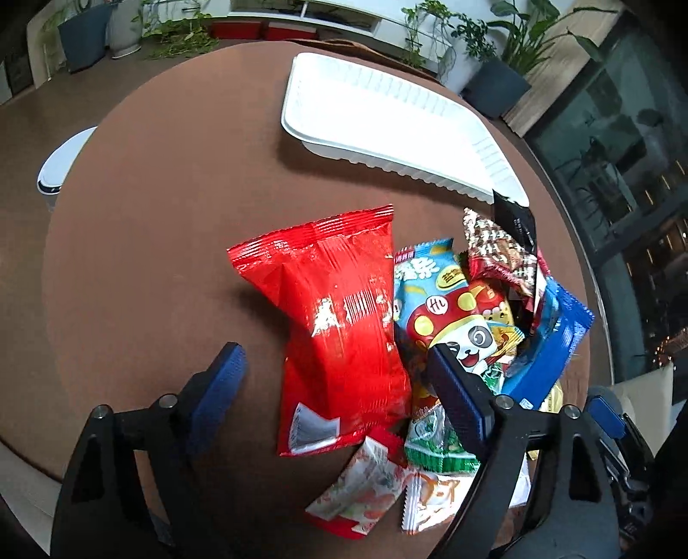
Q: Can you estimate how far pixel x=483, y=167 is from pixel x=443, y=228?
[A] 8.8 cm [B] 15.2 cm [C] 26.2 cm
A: B
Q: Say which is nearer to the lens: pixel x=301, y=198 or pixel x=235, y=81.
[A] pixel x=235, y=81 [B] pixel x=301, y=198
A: B
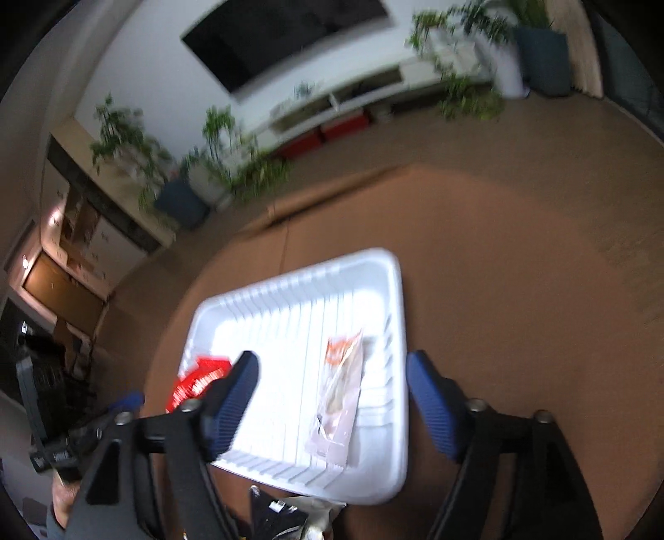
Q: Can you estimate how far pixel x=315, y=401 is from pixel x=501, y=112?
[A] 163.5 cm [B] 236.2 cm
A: A
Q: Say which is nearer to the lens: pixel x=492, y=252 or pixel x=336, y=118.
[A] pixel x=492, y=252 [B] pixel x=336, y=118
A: A
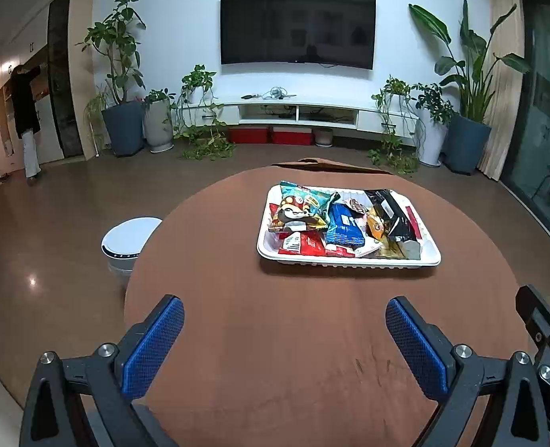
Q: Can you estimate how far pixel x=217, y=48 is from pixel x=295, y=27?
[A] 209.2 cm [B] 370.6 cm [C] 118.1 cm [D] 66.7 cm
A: D
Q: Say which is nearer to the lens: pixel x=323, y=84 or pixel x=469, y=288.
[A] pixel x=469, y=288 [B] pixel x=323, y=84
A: A
